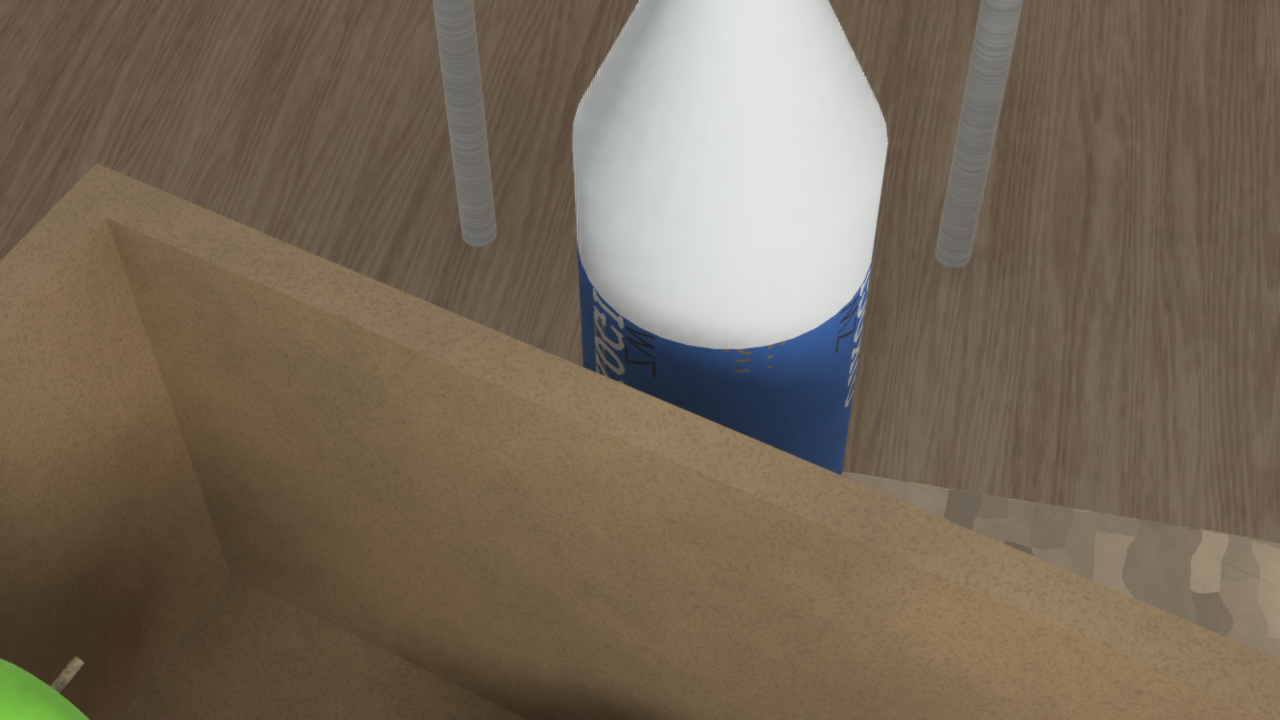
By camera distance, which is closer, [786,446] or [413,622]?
[786,446]

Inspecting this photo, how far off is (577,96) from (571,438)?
3.893ft

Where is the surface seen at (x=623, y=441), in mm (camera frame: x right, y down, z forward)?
(-4, 18, 407)

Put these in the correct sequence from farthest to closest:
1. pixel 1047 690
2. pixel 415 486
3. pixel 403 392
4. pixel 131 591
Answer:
pixel 131 591 → pixel 415 486 → pixel 403 392 → pixel 1047 690

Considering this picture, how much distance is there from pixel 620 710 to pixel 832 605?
0.116 metres

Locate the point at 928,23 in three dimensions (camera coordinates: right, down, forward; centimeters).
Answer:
(25.7, -29.9, 163.1)

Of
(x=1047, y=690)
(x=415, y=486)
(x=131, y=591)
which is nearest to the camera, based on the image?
(x=1047, y=690)

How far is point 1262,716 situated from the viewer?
0.364 metres

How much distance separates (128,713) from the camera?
550 millimetres

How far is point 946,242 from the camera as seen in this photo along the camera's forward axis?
1436mm

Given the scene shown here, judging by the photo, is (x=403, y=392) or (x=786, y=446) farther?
(x=786, y=446)

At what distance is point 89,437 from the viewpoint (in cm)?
47.8

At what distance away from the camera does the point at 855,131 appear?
1.383 ft

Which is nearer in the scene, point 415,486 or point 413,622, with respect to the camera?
point 415,486

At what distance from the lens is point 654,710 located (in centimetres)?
50.0

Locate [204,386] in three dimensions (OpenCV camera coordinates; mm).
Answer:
(-116, 7, 490)

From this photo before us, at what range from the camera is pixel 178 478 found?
528 millimetres

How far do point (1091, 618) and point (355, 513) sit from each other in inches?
8.33

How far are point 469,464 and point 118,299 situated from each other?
10.1cm

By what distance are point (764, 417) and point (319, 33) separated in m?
1.238

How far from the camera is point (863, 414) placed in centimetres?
136.7

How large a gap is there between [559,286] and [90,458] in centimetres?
97.0

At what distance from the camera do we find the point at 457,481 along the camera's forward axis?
1.506 ft
